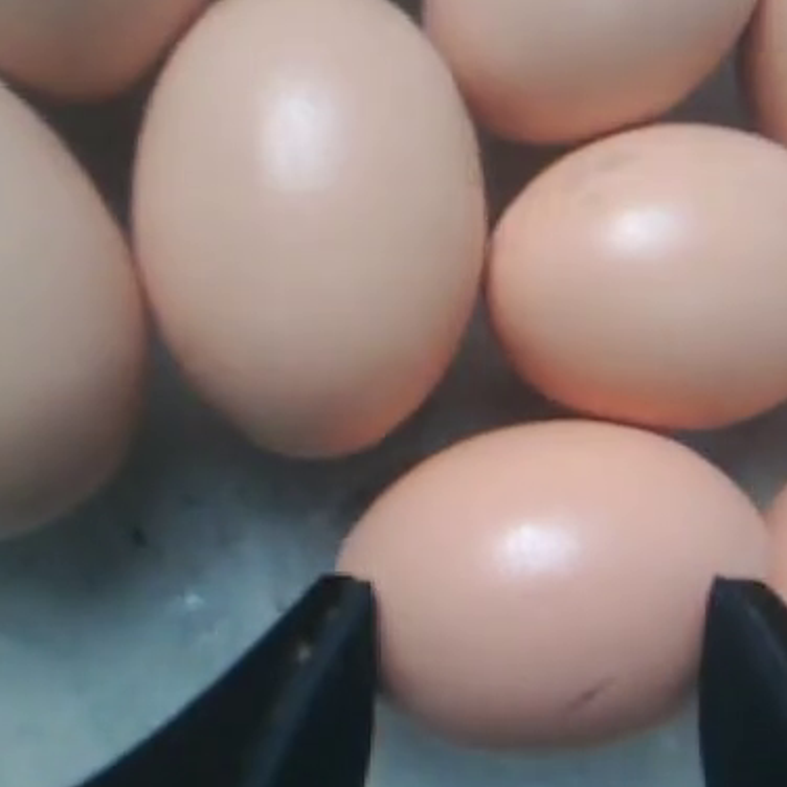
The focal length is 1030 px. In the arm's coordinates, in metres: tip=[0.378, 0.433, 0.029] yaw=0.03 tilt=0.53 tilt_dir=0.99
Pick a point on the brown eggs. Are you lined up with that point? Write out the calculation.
Brown eggs: pixel (553, 576)
Spot straight below the gripper: (545, 650)
Error right in the picture: about -0.003 m
Error up in the picture: about 0.009 m
Picture right, in the arm's axes = (cos(yaw), sin(yaw)) = (cos(0.03), sin(0.03)) = (1.000, 0.030)
Picture up, in the arm's axes = (-sin(yaw), cos(yaw)) = (-0.030, 1.000)
Move = error right * picture right + error up * picture up = -0.003 * (1.000, 0.030) + 0.009 * (-0.030, 1.000) = (-0.003, 0.009) m
New position = tip + move = (0.378, 0.433) + (-0.003, 0.009) = (0.375, 0.442) m
Length of the move = sqrt((-0.003)^2 + 0.009^2) = 0.009 m
Lined up (within 0.02 m)? 0.009 < 0.02, so yes
